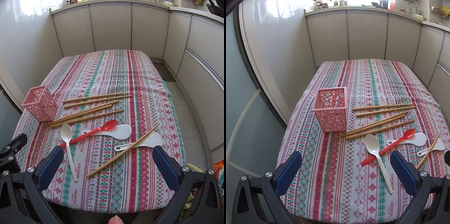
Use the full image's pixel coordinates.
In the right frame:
**How long is the pink perforated holder @ 330,110 in reality (cm)? Roughly is fine.**
about 12 centimetres

**With the gripper opened to 4 centimetres, will the pink perforated holder @ 330,110 fit between the fingers? True or false?**
false

